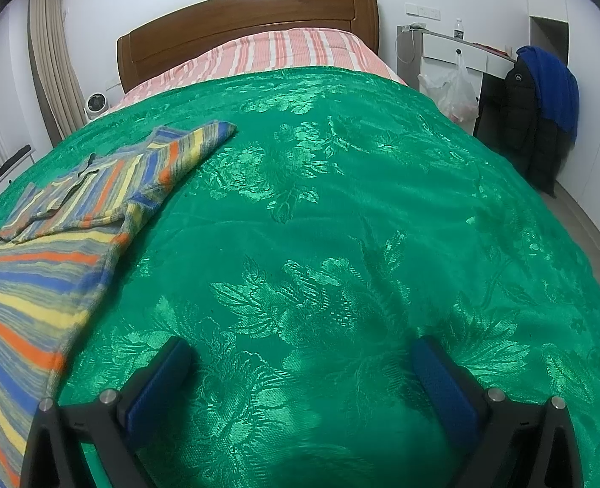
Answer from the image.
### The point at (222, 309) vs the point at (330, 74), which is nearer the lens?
point at (222, 309)

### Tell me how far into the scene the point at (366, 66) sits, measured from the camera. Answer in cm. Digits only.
90.1

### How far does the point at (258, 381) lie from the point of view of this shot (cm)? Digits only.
8.7

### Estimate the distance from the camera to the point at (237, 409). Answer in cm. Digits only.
7.9

